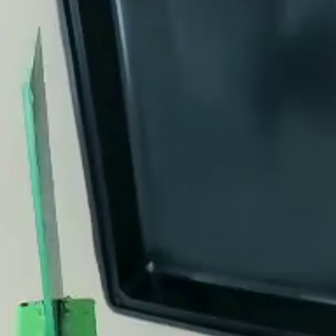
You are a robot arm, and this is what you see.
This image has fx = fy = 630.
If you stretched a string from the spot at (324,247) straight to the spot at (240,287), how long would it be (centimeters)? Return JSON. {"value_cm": 5.2}
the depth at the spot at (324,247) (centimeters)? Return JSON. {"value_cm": 28.7}
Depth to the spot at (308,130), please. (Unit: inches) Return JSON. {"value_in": 10.6}
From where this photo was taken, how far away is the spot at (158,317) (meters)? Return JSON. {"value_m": 0.314}
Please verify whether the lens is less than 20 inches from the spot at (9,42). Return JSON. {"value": true}
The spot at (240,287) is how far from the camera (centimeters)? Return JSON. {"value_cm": 31.6}
